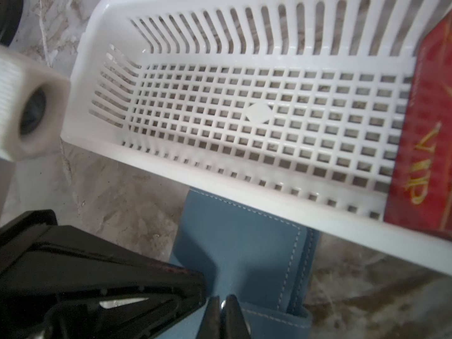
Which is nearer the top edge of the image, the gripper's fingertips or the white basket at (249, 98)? the white basket at (249, 98)
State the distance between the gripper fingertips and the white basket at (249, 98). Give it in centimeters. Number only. 11.3
